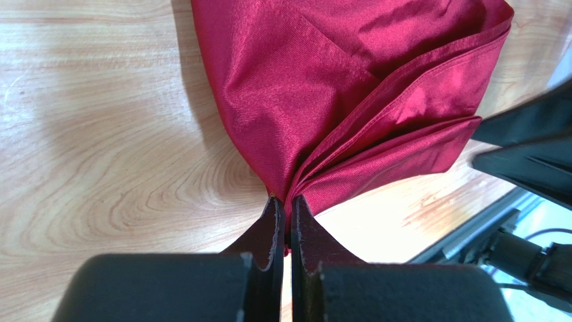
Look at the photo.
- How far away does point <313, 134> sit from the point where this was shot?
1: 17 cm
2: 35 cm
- 1
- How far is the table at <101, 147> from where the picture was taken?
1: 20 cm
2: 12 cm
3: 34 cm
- 2
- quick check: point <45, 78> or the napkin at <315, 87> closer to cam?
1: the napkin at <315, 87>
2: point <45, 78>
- 2
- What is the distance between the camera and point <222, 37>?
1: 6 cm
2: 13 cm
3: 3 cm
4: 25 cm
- 2
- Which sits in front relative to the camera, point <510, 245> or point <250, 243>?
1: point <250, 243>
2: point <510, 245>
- 1
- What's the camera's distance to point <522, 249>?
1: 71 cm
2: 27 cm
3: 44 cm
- 3
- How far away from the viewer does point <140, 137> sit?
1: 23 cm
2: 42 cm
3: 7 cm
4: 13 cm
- 4
